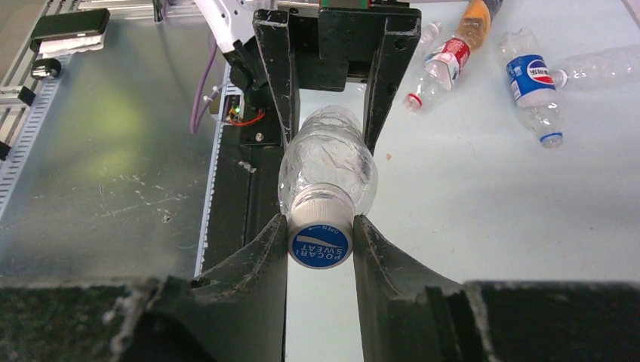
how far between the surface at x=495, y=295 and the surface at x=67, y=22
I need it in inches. 37.5 inches
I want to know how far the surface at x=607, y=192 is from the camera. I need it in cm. 50.4 centimeters
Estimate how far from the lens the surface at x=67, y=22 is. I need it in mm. 701 millimeters
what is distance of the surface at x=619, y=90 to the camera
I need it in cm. 58.5 centimeters
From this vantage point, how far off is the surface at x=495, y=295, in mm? 33 millimeters
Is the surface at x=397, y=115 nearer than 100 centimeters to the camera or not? yes
